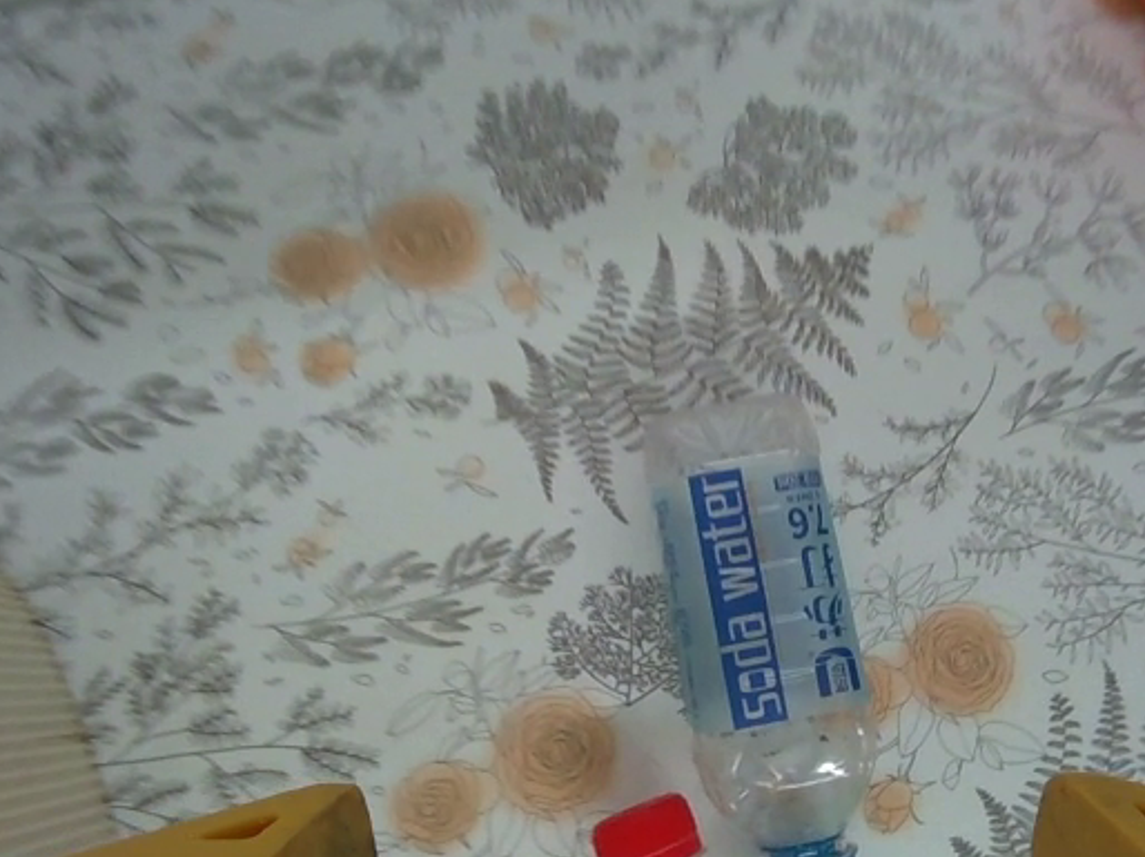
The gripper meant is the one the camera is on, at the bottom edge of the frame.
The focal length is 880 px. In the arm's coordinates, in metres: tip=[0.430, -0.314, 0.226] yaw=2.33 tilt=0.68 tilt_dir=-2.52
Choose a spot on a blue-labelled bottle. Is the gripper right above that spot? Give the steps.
Blue-labelled bottle: pixel (762, 613)
Going straight down, the gripper lands at: (640, 744)
Offset right in the image ≈ 0.034 m
Offset up in the image ≈ 0.039 m
Image right, in the arm's axes = (cos(yaw), sin(yaw)) = (cos(2.33), sin(2.33)) = (-0.688, 0.725)
Image up, in the arm's axes = (-sin(yaw), cos(yaw)) = (-0.725, -0.688)
Move = offset right × image right + offset up × image up = 0.034 × (-0.688, 0.725) + 0.039 × (-0.725, -0.688) = (-0.052, -0.002) m
New position = tip + move = (0.430, -0.314) + (-0.052, -0.002) = (0.378, -0.316) m
Length of the move = √((-0.052)² + (-0.002)²) = 0.052 m
Lined up (within 0.02 m)? 0.052 ≥ 0.02, so no
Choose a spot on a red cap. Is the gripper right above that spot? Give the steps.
Red cap: pixel (647, 840)
Going straight down, the gripper lands at: (640, 744)
Offset right in the image ≈ 0.001 m
Offset up in the image ≈ -0.025 m
Image right, in the arm's axes = (cos(yaw), sin(yaw)) = (cos(2.33), sin(2.33)) = (-0.688, 0.725)
Image up, in the arm's axes = (-sin(yaw), cos(yaw)) = (-0.725, -0.688)
Move = offset right × image right + offset up × image up = 0.001 × (-0.688, 0.725) + (-0.025) × (-0.725, -0.688) = (0.017, 0.018) m
New position = tip + move = (0.430, -0.314) + (0.017, 0.018) = (0.447, -0.296) m
Length of the move = √(0.017² + 0.018²) = 0.025 m
Lined up (within 0.02 m)? 0.025 ≥ 0.02, so no
